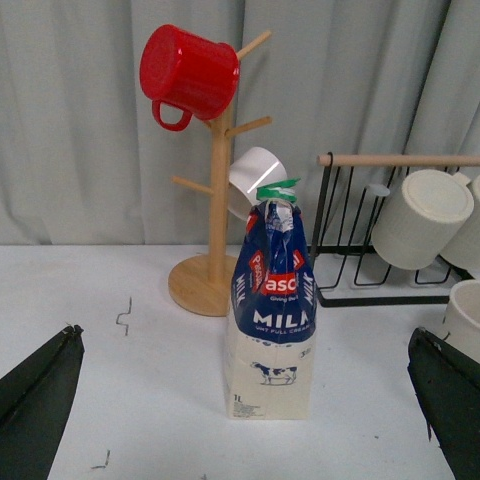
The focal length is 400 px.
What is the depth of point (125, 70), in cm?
46.7
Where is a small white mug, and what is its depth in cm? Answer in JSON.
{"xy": [258, 167], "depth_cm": 47.4}
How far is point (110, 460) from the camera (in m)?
0.336
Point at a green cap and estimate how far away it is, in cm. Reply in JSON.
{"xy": [280, 190], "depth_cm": 29.6}
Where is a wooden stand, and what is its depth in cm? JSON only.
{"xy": [200, 279], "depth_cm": 53.1}
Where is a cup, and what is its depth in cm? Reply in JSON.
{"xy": [189, 72], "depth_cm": 34.5}
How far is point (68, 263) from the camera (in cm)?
58.3
